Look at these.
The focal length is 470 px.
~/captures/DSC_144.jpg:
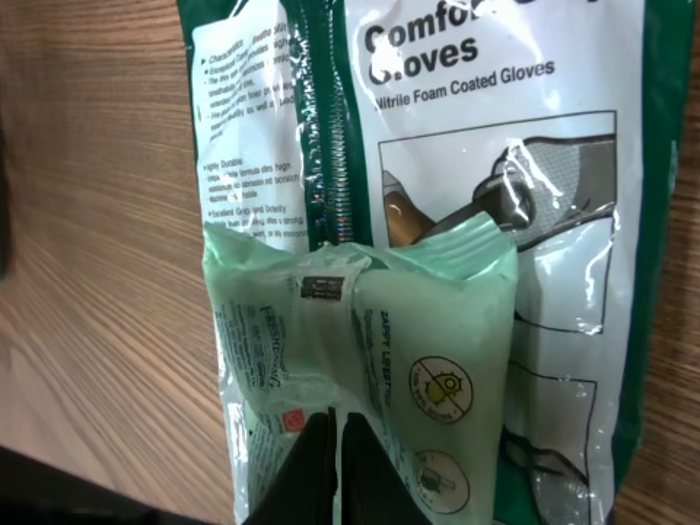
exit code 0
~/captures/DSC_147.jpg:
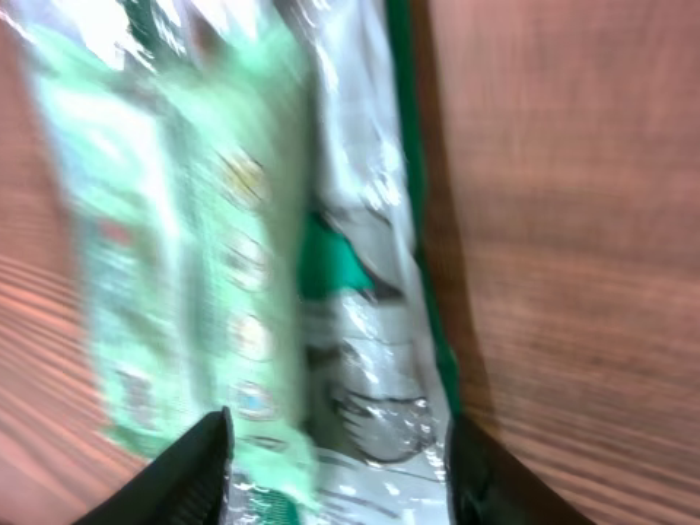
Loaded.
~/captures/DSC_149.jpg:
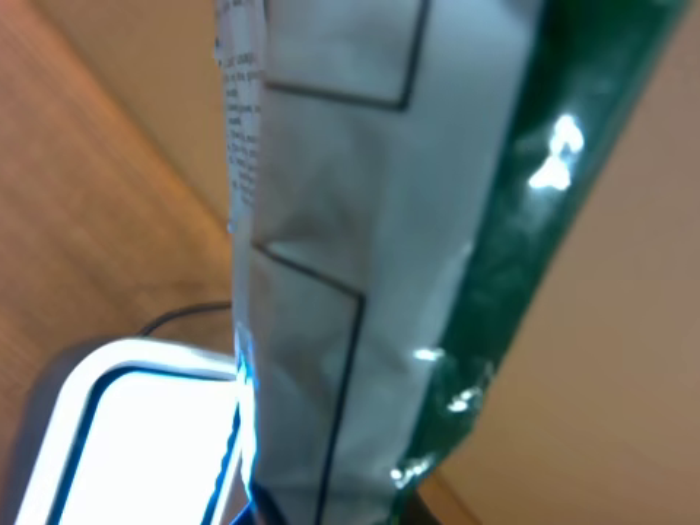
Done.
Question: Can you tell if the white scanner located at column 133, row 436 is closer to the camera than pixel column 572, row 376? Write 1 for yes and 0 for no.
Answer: 1

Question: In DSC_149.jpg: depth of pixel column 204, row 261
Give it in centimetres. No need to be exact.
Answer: Somewhere near 33 cm.

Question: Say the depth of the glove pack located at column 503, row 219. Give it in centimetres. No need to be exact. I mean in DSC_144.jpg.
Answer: The depth is 9 cm.

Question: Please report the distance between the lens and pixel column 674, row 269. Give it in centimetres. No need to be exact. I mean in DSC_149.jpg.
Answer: It's 22 cm away.

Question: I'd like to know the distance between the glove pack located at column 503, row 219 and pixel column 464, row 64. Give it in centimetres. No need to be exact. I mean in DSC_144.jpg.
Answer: Straight line: 3 cm.

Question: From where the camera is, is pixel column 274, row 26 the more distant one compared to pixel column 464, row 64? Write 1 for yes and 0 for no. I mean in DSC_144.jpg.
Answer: 1

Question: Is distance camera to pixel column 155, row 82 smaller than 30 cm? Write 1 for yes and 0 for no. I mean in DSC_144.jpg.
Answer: 1

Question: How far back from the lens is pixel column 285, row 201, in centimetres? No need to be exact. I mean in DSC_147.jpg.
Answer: 11 cm from the camera.

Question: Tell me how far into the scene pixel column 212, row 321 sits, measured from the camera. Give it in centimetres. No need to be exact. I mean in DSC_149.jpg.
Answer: Depth: 32 cm.

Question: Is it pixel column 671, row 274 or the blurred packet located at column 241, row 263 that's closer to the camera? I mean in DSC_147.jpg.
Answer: Going with pixel column 671, row 274.

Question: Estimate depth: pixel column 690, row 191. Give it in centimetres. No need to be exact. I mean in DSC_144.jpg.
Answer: Estimated at 8 cm.

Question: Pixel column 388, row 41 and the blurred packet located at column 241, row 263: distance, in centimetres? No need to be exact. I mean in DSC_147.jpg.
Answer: Roughly 6 cm in a straight line.

